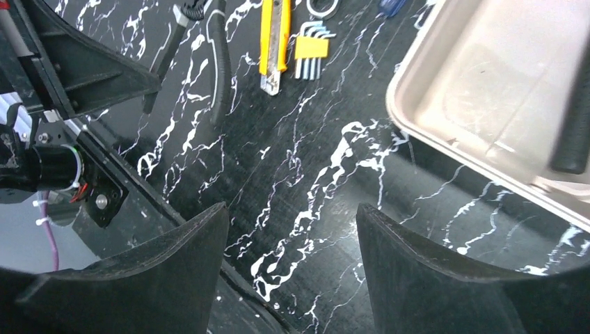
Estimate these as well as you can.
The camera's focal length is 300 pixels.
how far away is the yellow knife at x=275, y=42 from the camera in this shot
Give it in inches. Answer in JSON.

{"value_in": 12.3}

How far is pixel x=397, y=321 away from the yellow knife at x=275, y=42? Give it in inches. Answer in JSON.

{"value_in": 11.4}

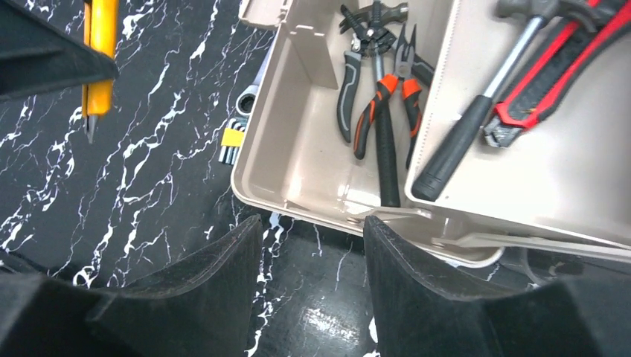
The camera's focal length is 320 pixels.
how far away is the hammer at x=476, y=126 from the camera in this shot
Give it in inches. Answer in JSON.

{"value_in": 8.4}

How far is the hammer at x=476, y=126 away from the red knife at x=551, y=89? Give it in inches. Answer in JSON.

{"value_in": 2.1}

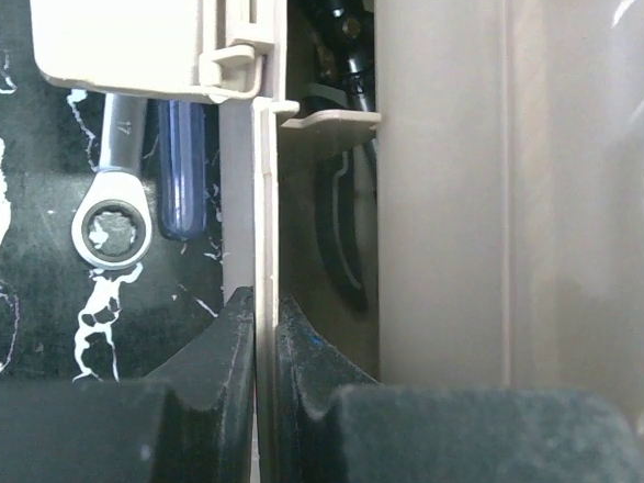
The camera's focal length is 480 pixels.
how far away is pixel x=9, y=64 from the camera in this shot
Give it in inches. Answer in JSON.

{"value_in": 7.0}

How far is the silver wrench at x=110, y=223 away from the blue handle at x=182, y=168? Give it in inches. Answer in JSON.

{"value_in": 1.6}

